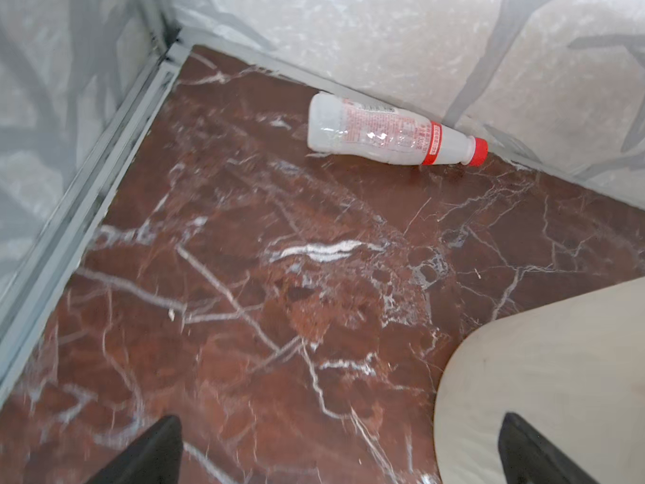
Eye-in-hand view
Question: Next: overall length of the white bottle. Measure in centimetres.
Answer: It comes to about 20.4 cm.

